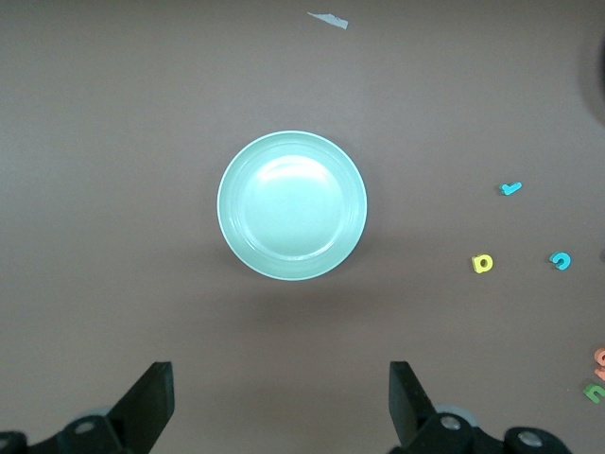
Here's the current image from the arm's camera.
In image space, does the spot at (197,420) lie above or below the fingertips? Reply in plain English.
The spot at (197,420) appears below the fingertips in the camera image.
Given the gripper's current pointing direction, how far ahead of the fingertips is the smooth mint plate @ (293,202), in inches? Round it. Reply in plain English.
14 in ahead.
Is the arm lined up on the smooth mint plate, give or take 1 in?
no
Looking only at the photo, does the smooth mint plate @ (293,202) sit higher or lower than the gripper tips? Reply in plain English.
In the photo, the smooth mint plate @ (293,202) appears higher than the gripper tips.
